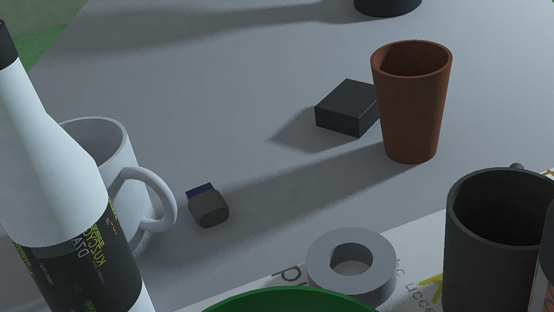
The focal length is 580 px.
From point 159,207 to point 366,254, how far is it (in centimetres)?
19.6

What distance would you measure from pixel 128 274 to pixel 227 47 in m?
0.446

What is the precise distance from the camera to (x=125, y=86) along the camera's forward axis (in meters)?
0.712

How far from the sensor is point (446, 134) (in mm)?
548

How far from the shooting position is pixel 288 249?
1.499ft

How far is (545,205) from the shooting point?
1.178ft

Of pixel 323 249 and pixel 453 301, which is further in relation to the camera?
pixel 323 249

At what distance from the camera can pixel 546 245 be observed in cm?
25.7

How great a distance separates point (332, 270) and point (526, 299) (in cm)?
12.8

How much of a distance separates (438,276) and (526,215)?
3.05 inches

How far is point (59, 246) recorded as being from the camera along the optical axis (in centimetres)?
32.6

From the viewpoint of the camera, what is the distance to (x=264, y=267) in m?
0.445

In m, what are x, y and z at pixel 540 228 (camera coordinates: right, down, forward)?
(0.168, 0.046, 0.371)

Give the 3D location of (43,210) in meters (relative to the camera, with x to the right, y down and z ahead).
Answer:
(-0.124, 0.029, 0.311)

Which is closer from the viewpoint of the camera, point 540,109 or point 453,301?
point 453,301

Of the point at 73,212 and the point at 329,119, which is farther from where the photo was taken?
the point at 329,119

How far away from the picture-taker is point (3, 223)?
1.060 feet
